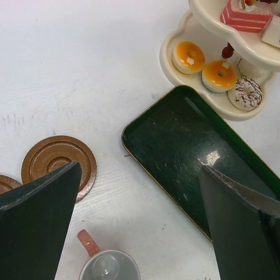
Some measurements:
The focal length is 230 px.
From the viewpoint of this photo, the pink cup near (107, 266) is 30.9 cm away.
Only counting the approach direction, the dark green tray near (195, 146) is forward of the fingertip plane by 18.2 cm.
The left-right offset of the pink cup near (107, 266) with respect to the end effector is 4.8 cm left.
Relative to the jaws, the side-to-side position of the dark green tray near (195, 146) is 9.1 cm right.
